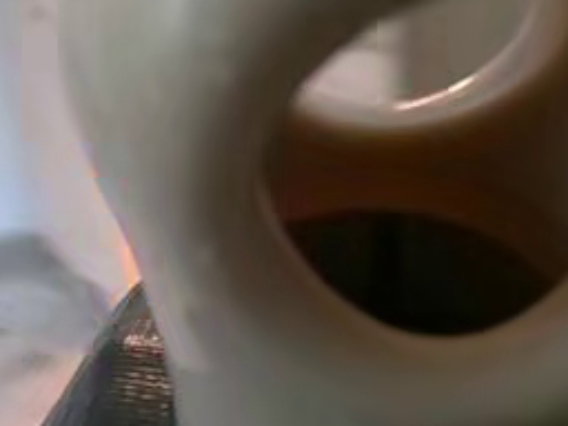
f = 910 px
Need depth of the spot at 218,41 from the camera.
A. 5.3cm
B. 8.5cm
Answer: A
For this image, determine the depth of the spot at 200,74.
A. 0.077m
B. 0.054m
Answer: B
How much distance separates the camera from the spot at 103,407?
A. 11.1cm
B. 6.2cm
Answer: B
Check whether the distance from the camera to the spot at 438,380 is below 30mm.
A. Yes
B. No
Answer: B
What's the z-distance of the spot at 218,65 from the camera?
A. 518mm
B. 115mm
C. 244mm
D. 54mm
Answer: D
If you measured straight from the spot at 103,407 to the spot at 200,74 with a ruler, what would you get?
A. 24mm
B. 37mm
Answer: A
